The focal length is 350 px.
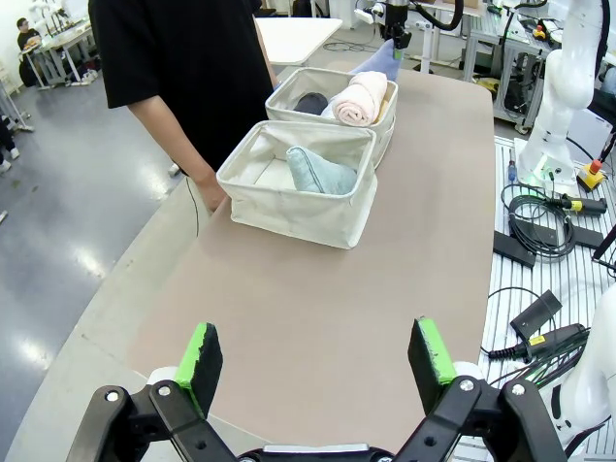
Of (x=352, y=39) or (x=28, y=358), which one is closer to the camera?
(x=28, y=358)

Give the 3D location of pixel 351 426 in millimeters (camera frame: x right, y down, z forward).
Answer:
(68, 300, 481)

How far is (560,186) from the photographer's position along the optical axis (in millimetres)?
904

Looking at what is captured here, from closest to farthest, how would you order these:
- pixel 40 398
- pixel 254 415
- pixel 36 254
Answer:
pixel 254 415
pixel 40 398
pixel 36 254

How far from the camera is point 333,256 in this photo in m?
0.67

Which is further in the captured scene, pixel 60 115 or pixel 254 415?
pixel 60 115

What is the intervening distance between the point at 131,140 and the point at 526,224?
2924 millimetres

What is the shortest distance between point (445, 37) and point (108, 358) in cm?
450.9

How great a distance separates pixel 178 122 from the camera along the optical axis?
2.561 ft

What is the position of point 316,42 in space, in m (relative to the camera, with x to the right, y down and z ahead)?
(0.038, -0.813, 1.366)

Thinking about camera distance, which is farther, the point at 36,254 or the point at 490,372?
the point at 36,254

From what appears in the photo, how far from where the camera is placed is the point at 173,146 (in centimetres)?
78.8

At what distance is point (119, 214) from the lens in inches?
84.38

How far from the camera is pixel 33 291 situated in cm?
180.2

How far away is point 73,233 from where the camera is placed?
208.4 cm

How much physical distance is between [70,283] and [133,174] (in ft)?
3.17

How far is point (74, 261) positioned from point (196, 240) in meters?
1.77

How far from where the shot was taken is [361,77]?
0.79 metres

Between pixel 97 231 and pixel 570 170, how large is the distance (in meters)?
2.55

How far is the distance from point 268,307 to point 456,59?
3.72m

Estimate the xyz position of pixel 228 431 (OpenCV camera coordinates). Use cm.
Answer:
(-31.4, 79.0, 120.8)

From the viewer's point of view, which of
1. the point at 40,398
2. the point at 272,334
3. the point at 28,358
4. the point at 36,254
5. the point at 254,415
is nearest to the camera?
the point at 254,415

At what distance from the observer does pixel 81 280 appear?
183.4cm
